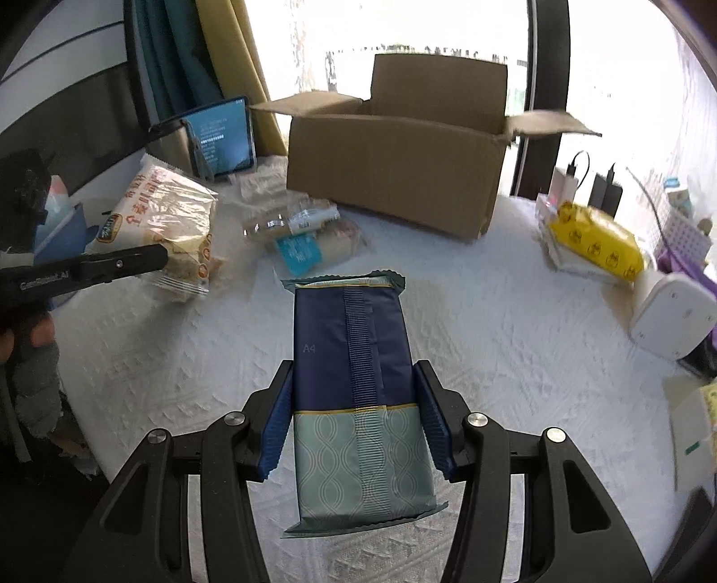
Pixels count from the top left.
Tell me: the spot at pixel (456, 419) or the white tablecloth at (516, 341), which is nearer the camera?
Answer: The spot at pixel (456, 419)
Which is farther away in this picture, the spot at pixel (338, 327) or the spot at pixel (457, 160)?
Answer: The spot at pixel (457, 160)
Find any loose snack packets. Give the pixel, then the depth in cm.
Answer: (305, 233), 27.3 centimeters
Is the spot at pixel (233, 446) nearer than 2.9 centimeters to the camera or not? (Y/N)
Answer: N
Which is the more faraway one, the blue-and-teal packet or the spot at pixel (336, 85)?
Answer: The spot at pixel (336, 85)
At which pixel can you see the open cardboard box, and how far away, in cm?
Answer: (395, 166), 28.4 centimeters
